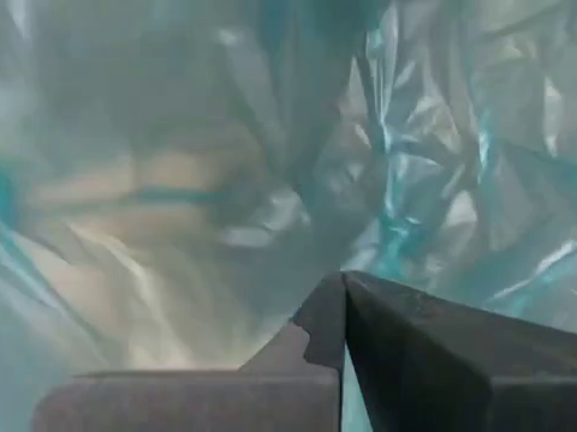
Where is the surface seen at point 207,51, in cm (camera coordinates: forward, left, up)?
(30.0, 6.2, 12.7)

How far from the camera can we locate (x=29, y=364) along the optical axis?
1.040 feet

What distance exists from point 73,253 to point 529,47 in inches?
15.33

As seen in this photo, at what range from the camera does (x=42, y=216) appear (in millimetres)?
316

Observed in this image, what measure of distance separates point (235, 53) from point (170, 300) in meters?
0.199

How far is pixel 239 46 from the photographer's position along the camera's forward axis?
0.298 metres

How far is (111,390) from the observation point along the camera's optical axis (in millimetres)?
38

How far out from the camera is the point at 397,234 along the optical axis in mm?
294

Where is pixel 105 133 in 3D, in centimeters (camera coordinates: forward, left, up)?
(30.9, 14.4, 6.5)

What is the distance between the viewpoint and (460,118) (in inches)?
11.50

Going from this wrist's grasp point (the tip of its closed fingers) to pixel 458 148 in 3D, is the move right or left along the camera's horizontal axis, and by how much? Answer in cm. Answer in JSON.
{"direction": "right", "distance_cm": 11.6}

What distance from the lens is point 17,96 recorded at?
1.036 feet

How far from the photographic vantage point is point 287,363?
61 mm

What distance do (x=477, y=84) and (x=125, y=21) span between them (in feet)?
0.909

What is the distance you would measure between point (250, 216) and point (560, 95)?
25.3 centimetres

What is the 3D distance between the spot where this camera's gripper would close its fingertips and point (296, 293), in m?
0.198

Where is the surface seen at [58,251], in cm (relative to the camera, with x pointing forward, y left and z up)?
(31.6, 18.4, -2.8)

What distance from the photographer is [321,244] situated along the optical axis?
301 millimetres

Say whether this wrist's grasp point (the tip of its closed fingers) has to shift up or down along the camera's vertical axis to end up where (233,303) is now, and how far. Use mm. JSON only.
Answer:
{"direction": "down", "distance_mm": 49}

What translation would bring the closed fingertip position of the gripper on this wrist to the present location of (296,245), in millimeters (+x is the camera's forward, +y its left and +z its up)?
(194, 8, -4)

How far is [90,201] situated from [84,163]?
30mm

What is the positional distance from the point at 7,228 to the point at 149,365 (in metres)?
0.159
